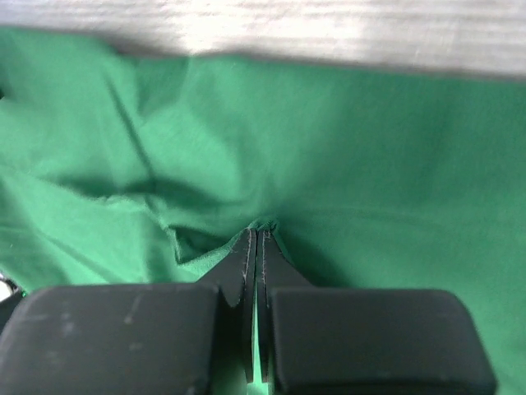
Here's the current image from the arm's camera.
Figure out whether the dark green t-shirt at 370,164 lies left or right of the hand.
Right
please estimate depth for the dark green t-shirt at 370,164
5.1 inches
